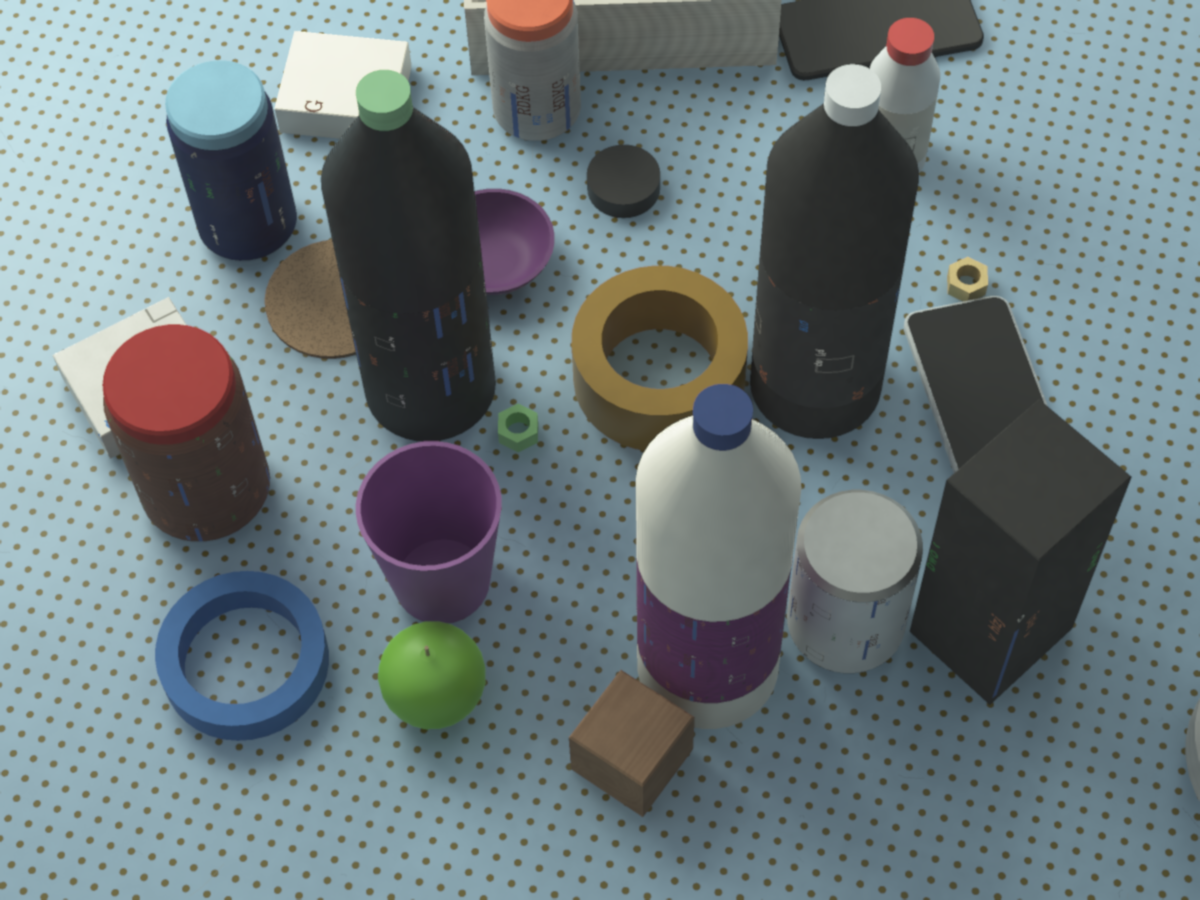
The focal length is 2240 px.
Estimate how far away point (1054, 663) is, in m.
1.391
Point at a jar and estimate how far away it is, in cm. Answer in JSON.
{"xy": [231, 160], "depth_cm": 144.6}
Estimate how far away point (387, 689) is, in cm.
134.3
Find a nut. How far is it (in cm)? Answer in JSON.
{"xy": [518, 417], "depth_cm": 147.7}
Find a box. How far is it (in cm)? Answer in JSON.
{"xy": [1016, 549], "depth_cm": 121.8}
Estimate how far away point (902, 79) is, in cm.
148.5
